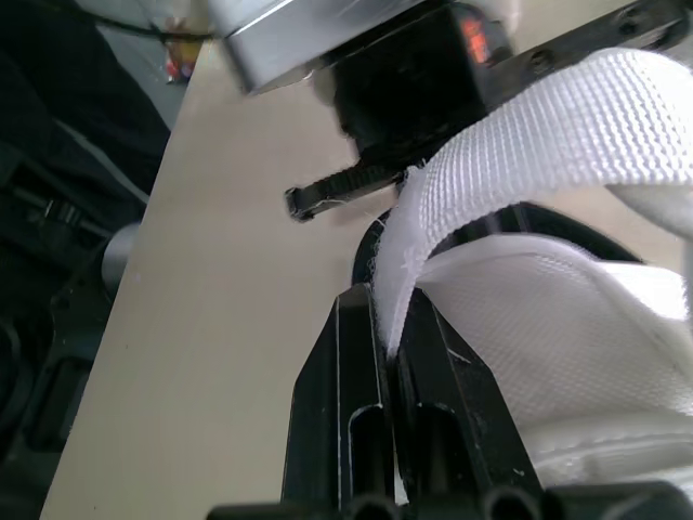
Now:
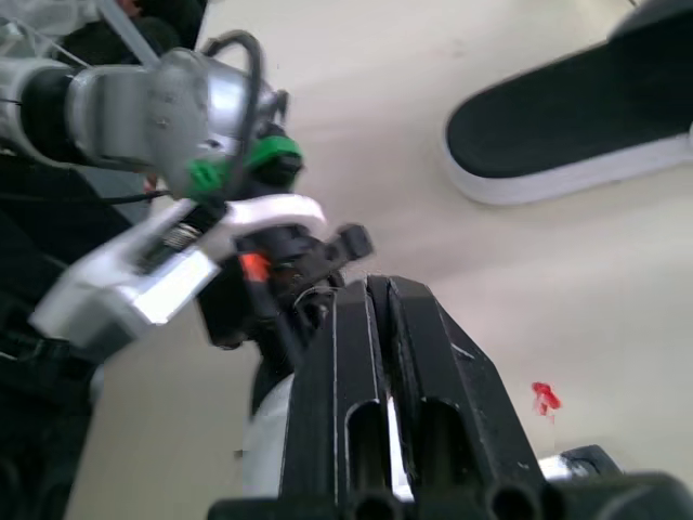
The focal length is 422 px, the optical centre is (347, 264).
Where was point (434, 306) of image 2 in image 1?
on the gripper
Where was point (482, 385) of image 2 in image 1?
on the gripper
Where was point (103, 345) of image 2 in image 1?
moved
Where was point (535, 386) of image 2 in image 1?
out of view
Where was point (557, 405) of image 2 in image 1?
out of view
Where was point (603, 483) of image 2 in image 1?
on the gripper
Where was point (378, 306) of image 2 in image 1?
on the gripper
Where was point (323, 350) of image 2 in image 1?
on the gripper
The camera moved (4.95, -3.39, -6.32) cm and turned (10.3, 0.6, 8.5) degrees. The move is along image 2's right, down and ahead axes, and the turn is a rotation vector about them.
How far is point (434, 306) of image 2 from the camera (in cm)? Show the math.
Match in image 1: it moves with the camera, so can't triangulate
Estimated depth ~ 7.8 cm
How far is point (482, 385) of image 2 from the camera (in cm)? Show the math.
Match in image 1: it moves with the camera, so can't triangulate
Estimated depth ~ 6.5 cm
